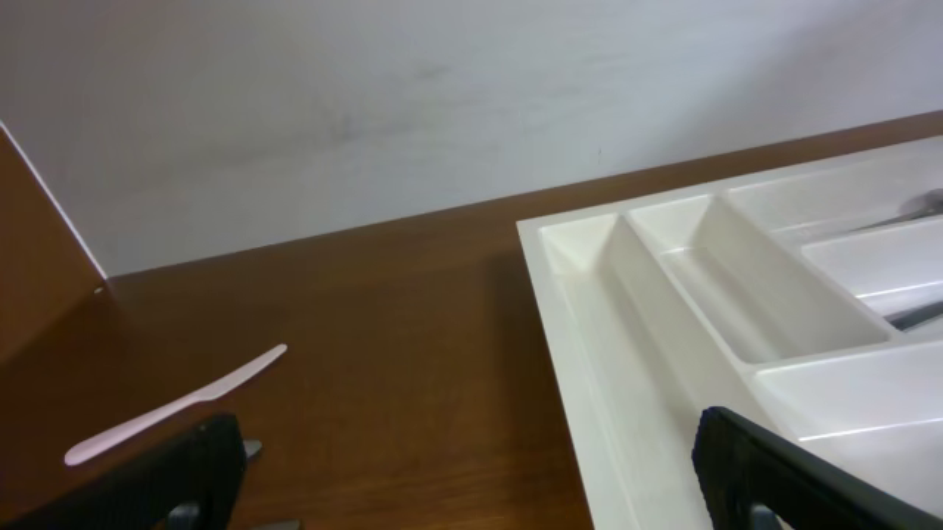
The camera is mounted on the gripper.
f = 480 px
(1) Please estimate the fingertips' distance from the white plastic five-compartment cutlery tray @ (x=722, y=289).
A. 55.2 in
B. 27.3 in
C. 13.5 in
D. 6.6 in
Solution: C
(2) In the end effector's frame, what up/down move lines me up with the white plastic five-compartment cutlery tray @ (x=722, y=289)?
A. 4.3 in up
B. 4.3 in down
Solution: B
